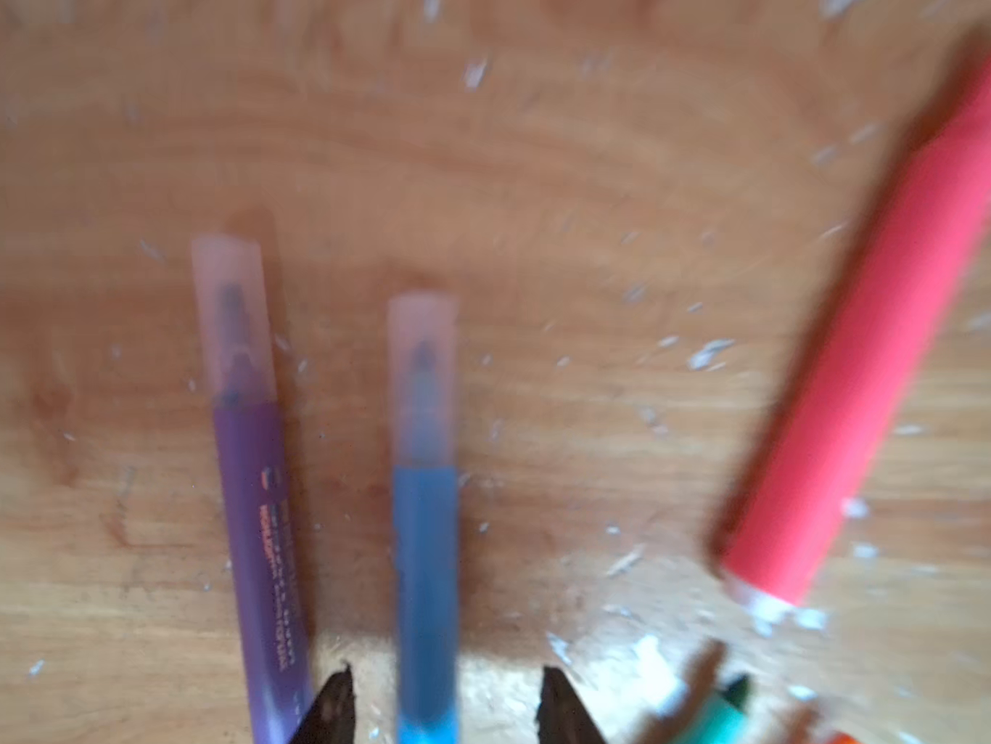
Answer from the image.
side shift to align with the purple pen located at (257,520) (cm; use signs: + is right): -4.0
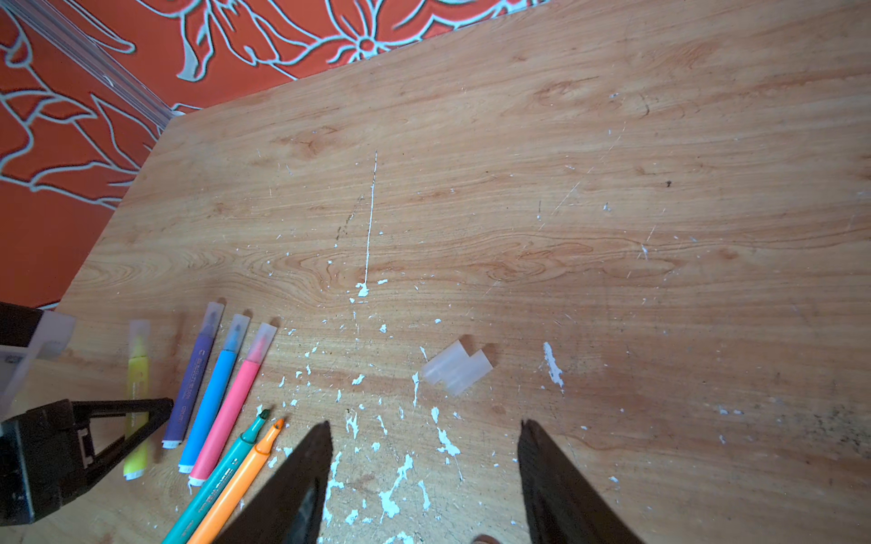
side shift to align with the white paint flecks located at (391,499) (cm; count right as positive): -2.2
